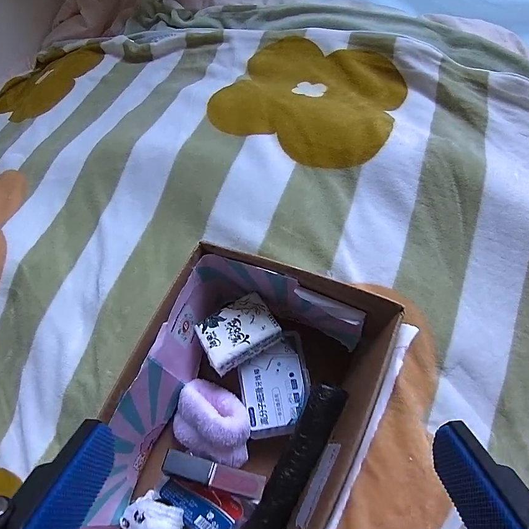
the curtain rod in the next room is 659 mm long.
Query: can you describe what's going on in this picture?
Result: a cardboard box holding a mix of small items, including a fuzzy pink thing, a long black object and some small packages, sits on striped bedding with big flowers on it. two blue gripper fingers show at the bottom corners of the view.
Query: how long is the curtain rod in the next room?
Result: 659 mm
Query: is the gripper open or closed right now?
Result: it's open
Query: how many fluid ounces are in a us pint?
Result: 16 fluid ounces
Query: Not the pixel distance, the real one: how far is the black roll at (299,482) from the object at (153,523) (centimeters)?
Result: It comes to 11.4 cm.
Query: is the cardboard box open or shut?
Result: the cardboard box is open at the top.
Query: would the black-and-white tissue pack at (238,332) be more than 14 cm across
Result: No.
